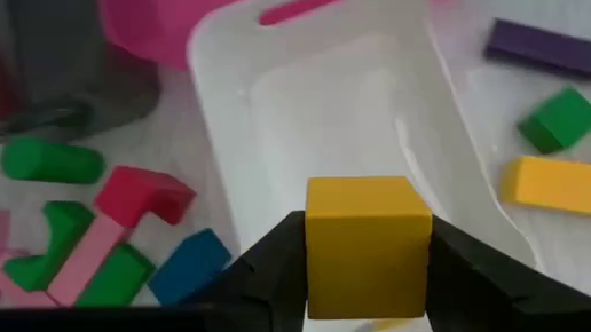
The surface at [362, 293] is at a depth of 3.6 in.
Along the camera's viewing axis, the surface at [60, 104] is 9.7 in out.
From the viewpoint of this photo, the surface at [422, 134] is 10.3 in away.
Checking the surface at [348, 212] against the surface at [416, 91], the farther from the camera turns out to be the surface at [416, 91].
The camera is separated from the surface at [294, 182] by 10.9 in.
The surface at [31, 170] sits 10.1 in from the camera.
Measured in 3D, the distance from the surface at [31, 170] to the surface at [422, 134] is 10.4 in.
